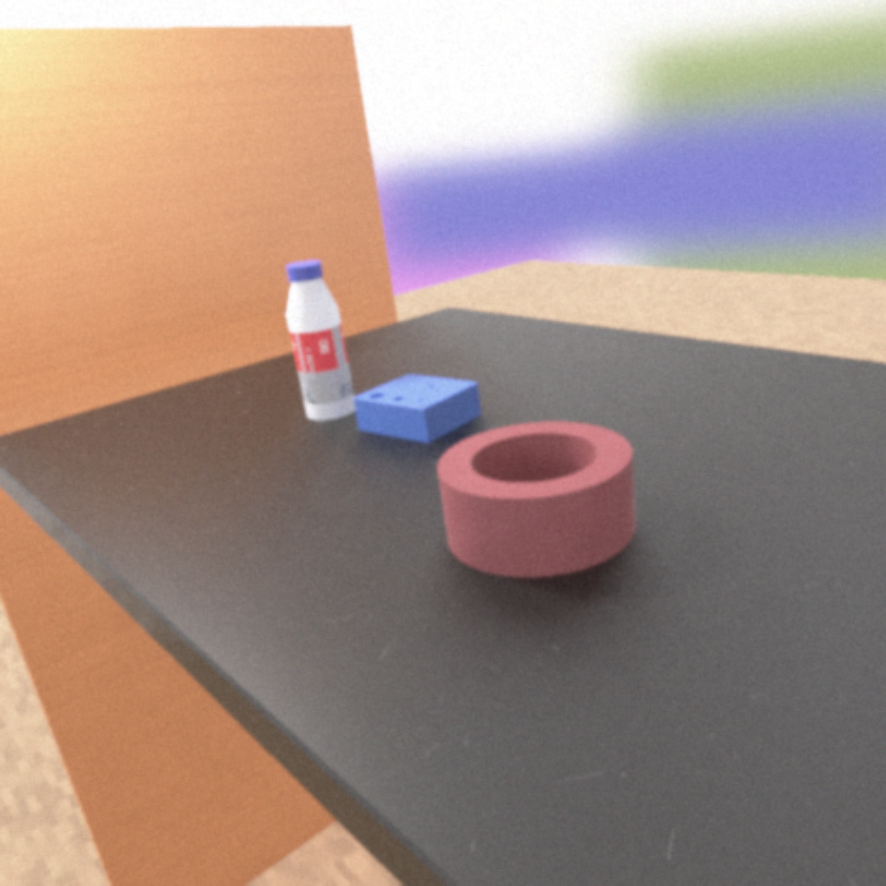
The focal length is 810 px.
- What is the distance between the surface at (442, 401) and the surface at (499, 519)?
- approx. 9.6 inches
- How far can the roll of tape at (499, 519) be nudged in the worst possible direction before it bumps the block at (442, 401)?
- approx. 5.1 inches
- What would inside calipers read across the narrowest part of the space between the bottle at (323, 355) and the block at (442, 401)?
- approx. 1.7 inches
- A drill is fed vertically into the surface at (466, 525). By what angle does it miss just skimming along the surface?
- approx. 0 degrees
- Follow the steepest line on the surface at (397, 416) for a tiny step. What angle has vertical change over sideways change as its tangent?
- approx. 89 degrees
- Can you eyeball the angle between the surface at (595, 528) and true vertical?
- approx. 0 degrees
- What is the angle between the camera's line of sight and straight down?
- approx. 69 degrees
